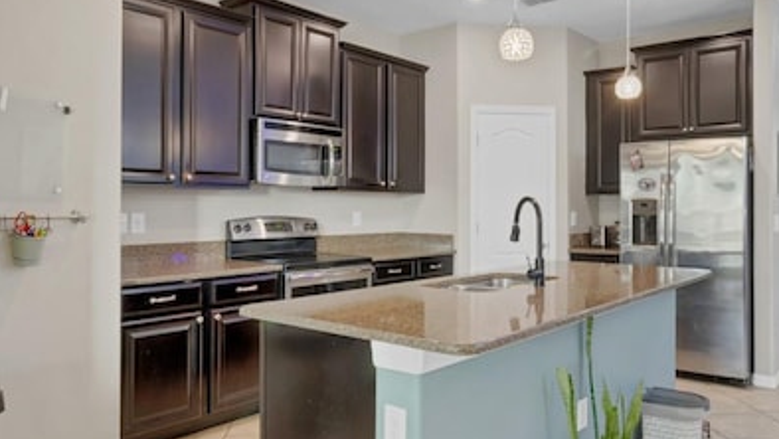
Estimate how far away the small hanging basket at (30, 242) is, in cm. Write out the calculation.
Edge pixels: (26, 212), (26, 266)
Physical span ≈ 21.7 cm
Apparent span = 266 - 212 = 54 px
Focal length ≈ 630 px
Distance = focal length * physical span / apparent span = 630 * 21.7 / 54 = 253.2 cm
